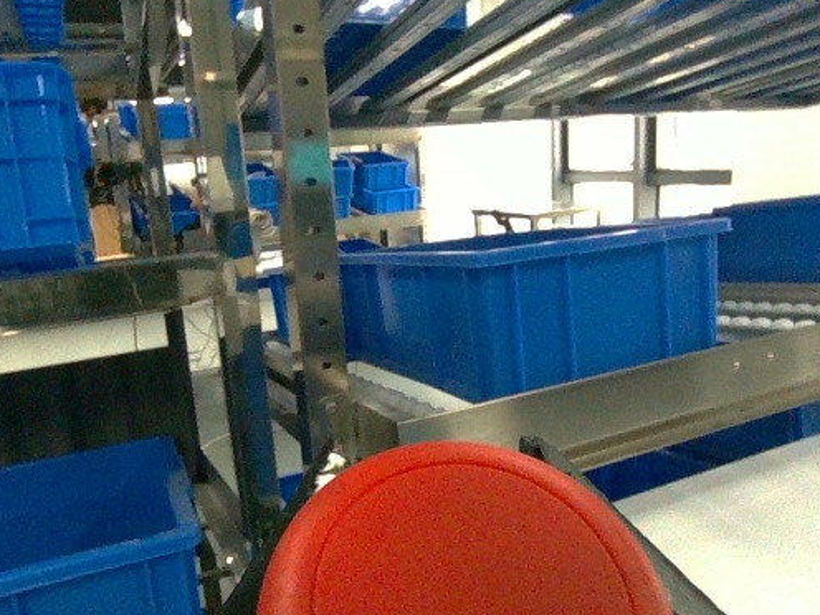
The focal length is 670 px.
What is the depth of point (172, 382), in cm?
87.6
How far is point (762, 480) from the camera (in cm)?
84.5
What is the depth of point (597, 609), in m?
0.064
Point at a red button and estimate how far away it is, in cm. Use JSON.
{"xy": [462, 569], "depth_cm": 6.2}
